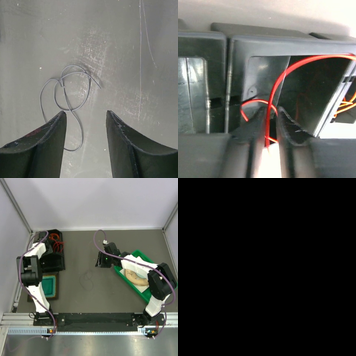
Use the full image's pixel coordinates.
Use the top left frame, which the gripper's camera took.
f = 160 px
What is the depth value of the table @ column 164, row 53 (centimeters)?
17.7 centimetres.
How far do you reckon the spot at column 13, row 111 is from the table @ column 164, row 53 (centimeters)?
31.1 centimetres.
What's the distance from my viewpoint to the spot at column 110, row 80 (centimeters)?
21.7 centimetres.
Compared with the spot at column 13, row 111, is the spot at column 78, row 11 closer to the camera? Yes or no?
Yes.
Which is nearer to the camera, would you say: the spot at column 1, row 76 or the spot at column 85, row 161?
The spot at column 85, row 161.
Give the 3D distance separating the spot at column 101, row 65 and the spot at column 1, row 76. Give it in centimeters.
22.8 centimetres.
